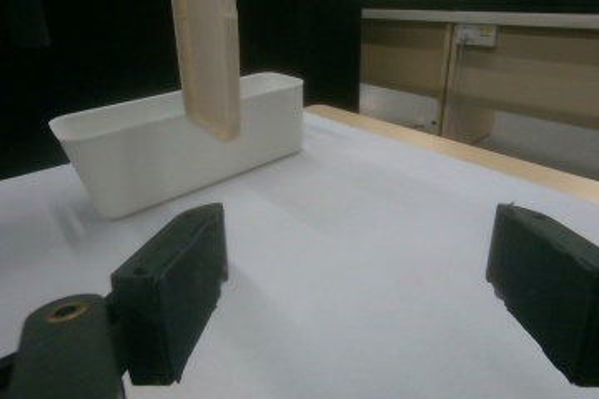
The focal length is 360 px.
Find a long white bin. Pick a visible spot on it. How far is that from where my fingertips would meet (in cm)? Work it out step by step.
Where the fingertips would meet: pixel (353, 220), depth ~ 11.2 cm
Long white bin: pixel (143, 155), depth ~ 36.3 cm
Forward = object depth - fingertip depth = 36.3 - 11.2 = 25.1 cm
Right of the fingertips ~ -19.1 cm
Down from the fingertips ~ -5.1 cm
Total distance = sqrt(forward**2 + right**2 + down**2) = sqrt(25.1**2 + (-19.1)**2 + (-5.1)**2) = 32.0 cm
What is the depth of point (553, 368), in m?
0.21
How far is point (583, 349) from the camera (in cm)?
7.0
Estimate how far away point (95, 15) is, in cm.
78.5
